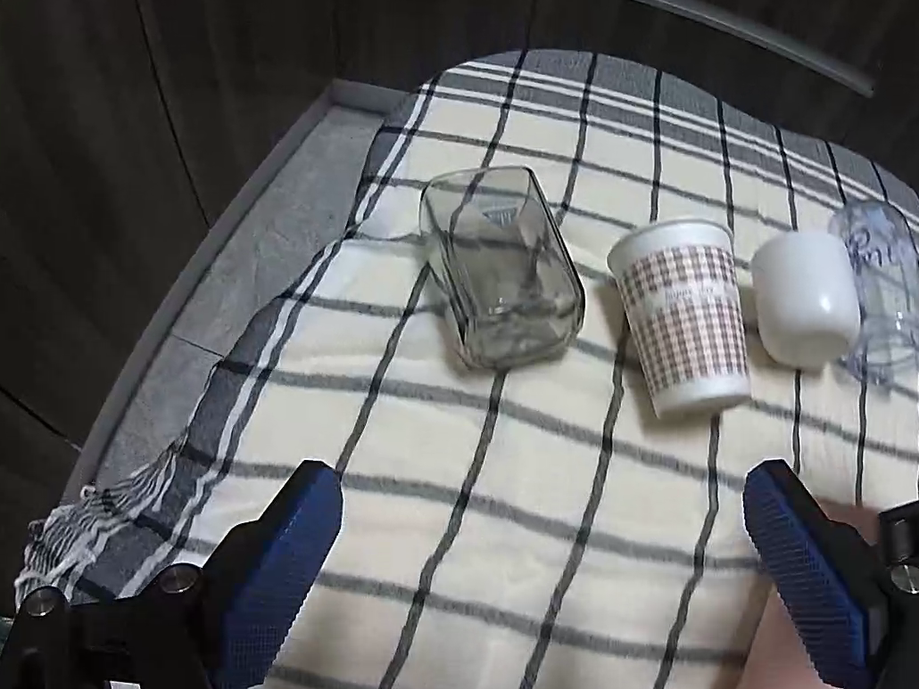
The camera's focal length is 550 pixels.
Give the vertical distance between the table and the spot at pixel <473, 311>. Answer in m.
0.048
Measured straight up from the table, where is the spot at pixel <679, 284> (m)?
0.055
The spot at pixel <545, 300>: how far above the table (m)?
0.051
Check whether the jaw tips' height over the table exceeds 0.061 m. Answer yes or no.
yes
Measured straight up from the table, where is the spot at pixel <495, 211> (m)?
0.055
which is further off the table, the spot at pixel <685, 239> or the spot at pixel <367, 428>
spot at pixel <685, 239>
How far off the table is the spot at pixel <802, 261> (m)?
0.056
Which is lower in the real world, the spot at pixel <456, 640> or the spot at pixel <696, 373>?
spot at pixel <456, 640>
